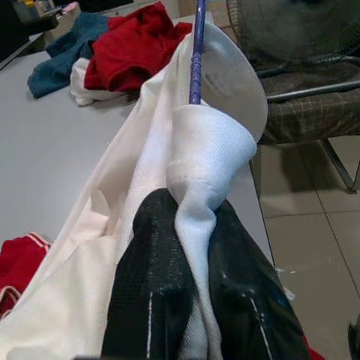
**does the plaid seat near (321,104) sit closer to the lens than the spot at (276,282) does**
no

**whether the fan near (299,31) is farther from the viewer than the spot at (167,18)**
yes

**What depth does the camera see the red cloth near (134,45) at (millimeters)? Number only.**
567

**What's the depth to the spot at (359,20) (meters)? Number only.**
1.043

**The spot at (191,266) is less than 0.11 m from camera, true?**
yes

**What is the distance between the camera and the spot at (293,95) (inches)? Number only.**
38.5

